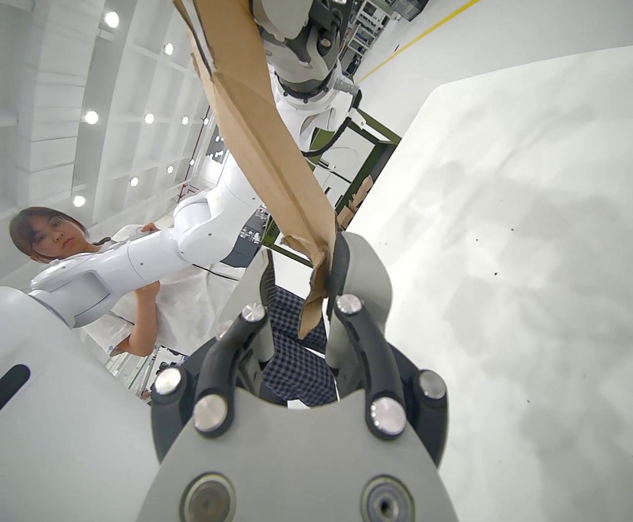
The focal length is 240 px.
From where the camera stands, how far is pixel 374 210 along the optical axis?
0.567m

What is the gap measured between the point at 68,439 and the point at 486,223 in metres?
0.566

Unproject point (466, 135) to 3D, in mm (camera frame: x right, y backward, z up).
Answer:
(247, -362, 182)

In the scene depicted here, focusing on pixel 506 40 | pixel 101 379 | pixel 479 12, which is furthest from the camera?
pixel 479 12

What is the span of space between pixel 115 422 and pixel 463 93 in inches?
29.88

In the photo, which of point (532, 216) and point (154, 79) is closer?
point (532, 216)

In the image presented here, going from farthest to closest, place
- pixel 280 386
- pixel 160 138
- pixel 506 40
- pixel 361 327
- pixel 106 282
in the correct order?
pixel 160 138, pixel 506 40, pixel 280 386, pixel 106 282, pixel 361 327

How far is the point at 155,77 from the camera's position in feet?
13.978

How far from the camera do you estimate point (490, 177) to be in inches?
11.60

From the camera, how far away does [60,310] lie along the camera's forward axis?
369mm

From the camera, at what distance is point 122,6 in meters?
3.100

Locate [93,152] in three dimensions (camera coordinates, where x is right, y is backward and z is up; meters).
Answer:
(-3.754, -3.819, 1.663)

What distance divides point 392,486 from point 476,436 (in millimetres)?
238

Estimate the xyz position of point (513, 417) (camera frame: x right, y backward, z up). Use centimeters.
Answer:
(16.9, -17.9, -14.1)

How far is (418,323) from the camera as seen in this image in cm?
31.9

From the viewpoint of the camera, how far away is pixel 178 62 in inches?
181.40

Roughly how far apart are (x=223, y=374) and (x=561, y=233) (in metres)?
0.292

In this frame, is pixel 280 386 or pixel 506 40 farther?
pixel 506 40

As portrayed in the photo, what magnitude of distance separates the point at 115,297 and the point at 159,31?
5.677 meters

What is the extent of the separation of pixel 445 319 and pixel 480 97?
362mm

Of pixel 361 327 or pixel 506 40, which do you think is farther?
pixel 506 40

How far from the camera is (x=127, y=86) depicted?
3.813 meters

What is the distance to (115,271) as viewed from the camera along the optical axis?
1.404 feet
